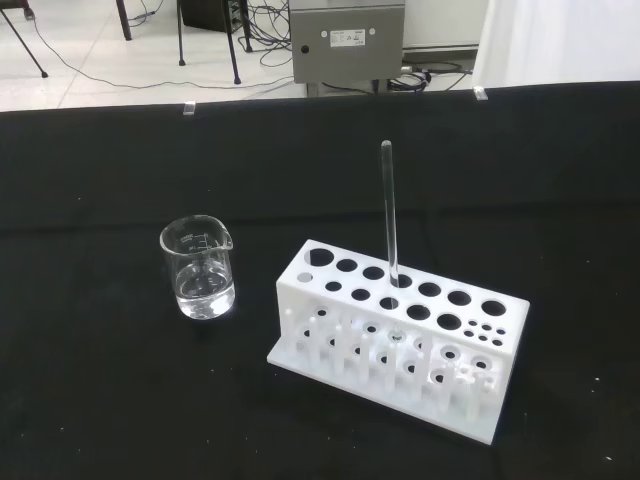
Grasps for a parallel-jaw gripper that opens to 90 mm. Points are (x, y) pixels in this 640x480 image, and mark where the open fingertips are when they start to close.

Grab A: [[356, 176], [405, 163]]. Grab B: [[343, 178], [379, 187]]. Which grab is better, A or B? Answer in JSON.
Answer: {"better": "A", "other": "slips"}

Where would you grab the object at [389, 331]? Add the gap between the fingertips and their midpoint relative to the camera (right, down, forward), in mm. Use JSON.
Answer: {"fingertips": [[367, 171], [403, 180]], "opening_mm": 32, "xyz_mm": [51, -53, 496]}

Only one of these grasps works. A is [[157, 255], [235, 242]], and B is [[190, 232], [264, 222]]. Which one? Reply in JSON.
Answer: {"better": "A", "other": "finger_hits_object"}

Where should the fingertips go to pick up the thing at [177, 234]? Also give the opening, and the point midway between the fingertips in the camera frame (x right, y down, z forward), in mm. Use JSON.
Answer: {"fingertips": [[154, 263], [239, 246]], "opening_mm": 90, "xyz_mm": [-134, 15, 654]}

